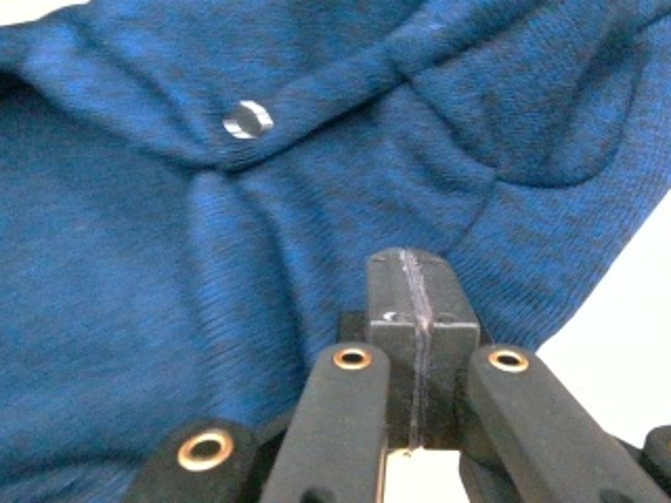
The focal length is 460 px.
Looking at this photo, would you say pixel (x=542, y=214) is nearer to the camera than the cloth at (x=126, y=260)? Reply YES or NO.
YES.
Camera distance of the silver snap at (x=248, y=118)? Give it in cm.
17.5 cm.
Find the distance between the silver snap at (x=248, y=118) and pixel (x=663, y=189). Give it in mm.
141 mm.
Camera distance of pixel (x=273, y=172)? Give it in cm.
17.5 cm.
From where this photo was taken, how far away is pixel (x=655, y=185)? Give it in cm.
12.5 cm.
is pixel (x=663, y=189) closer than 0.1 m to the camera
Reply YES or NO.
NO.
